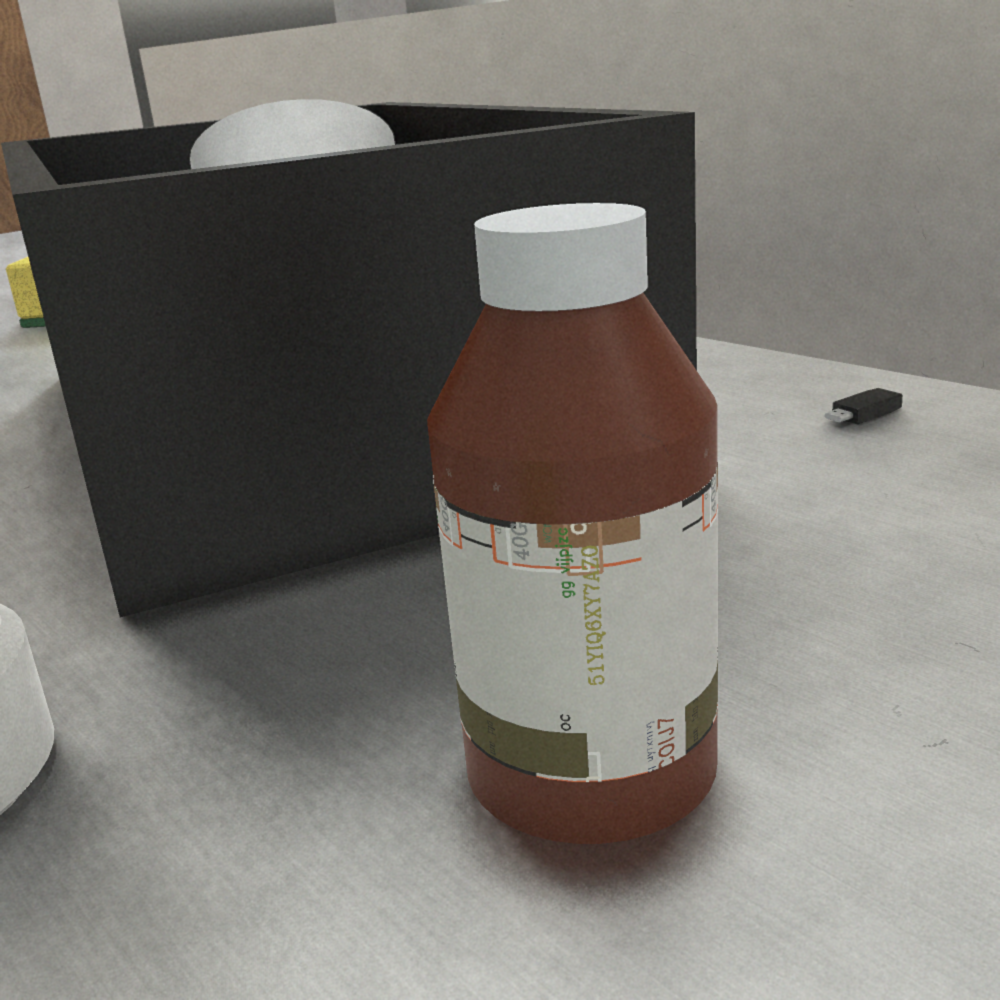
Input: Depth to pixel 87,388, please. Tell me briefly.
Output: 28.5 centimetres from the camera.
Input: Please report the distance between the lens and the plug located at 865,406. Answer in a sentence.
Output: The depth is 40.5 centimetres.
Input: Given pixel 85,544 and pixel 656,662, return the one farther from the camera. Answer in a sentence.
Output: Pixel 85,544 sits farther back.
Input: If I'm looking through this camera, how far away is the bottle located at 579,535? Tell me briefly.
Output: 18.1 centimetres, roughly.
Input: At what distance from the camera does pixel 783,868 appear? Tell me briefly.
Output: Around 19.7 centimetres.
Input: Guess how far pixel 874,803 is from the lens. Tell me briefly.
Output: Somewhere near 21.1 centimetres.
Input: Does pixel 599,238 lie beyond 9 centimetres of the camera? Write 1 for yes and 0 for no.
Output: 1
